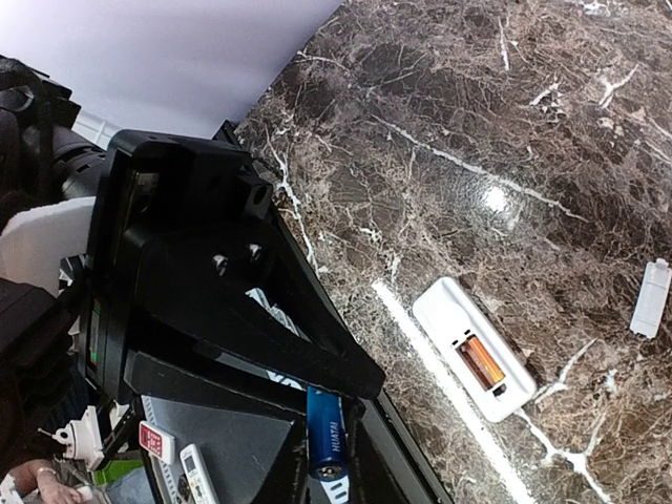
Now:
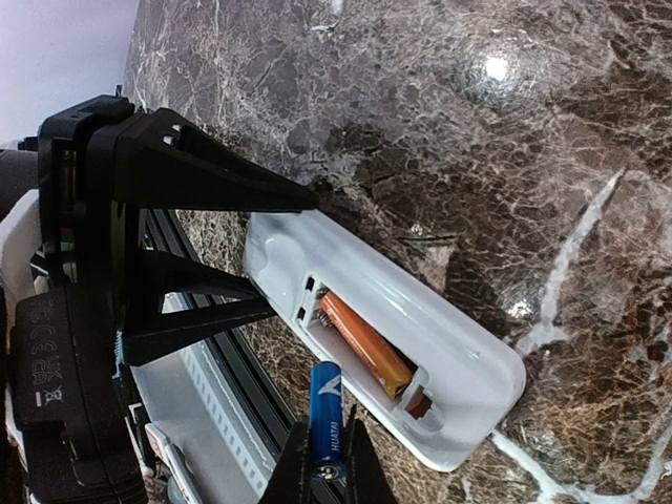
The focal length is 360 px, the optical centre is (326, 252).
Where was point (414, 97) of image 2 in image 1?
[534, 289]
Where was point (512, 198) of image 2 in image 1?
[559, 338]
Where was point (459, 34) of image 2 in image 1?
[560, 273]
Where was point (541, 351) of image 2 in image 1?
[556, 392]
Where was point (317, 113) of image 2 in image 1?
[483, 274]
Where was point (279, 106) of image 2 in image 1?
[458, 257]
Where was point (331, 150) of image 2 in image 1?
[486, 294]
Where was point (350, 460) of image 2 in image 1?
on the gripper
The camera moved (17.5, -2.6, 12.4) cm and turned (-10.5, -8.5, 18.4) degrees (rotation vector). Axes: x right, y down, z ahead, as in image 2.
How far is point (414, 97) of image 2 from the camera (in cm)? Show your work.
Match in image 1: (534, 289)
Lens distortion: too large to triangulate
Depth by eye ≈ 10.9 cm
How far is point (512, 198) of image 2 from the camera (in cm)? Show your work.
Match in image 1: (559, 338)
Lens distortion: too large to triangulate
Depth by eye ≈ 8.9 cm
